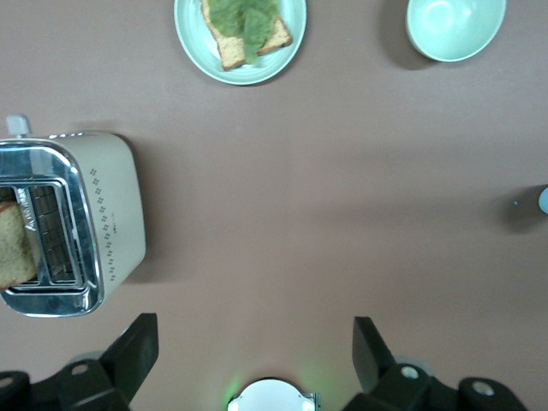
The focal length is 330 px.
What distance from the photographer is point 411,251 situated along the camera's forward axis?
0.627 meters

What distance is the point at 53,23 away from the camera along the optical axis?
528mm

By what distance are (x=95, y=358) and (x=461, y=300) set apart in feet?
2.300

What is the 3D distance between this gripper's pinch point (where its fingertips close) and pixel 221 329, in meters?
0.558

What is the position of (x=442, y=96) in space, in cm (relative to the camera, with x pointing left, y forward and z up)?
(-27.6, 54.9, 18.8)

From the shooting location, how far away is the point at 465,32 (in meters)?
0.502

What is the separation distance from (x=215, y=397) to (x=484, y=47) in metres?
0.825

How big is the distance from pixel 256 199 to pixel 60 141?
30.9cm

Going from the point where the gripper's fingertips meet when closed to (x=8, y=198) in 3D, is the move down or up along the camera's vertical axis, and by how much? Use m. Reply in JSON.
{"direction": "up", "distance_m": 0.077}

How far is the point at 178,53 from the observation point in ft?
1.764

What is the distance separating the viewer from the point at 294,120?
564mm

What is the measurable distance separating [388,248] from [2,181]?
1.989ft

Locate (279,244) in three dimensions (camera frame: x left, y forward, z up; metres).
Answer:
(-0.005, 0.627, -0.066)

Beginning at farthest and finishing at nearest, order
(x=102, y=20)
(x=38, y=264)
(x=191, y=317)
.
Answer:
(x=191, y=317) → (x=102, y=20) → (x=38, y=264)

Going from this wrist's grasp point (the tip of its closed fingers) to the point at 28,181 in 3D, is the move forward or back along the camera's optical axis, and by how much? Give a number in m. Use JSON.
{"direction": "forward", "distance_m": 0.253}

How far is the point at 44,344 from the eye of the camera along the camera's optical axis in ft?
2.290

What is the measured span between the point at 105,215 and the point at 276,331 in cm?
40.2

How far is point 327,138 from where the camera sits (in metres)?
0.571

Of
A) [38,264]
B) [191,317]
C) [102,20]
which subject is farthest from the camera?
[191,317]

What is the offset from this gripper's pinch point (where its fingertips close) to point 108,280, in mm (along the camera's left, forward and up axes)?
(235, 316, -42)

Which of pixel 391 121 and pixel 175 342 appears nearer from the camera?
pixel 391 121

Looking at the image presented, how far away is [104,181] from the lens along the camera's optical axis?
1.548ft

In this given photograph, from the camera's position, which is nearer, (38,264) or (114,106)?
(38,264)

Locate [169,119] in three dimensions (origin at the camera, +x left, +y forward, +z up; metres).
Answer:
(0.183, 0.567, 0.154)

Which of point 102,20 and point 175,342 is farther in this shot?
point 175,342

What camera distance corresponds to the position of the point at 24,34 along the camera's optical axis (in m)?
0.533

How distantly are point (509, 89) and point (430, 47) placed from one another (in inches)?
6.29
